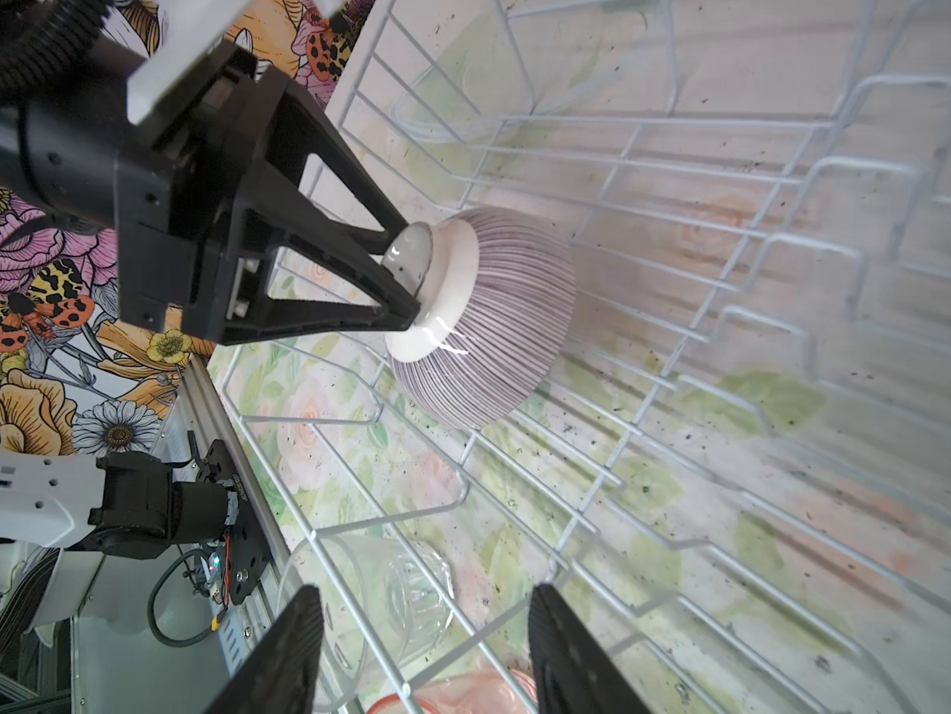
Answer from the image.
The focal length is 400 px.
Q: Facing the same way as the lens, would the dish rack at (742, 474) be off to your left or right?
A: Right
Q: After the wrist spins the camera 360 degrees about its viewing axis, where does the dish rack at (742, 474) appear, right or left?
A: Right
